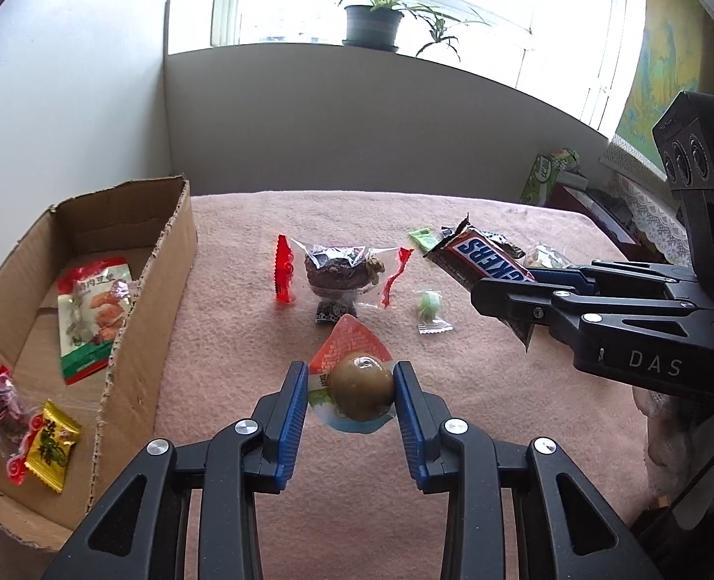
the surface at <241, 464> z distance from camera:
2.5 in
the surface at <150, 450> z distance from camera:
2.3 in
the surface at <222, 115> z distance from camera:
23.1 in
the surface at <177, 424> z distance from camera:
5.1 in
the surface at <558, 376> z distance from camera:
7.4 in
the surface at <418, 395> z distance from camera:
3.8 in
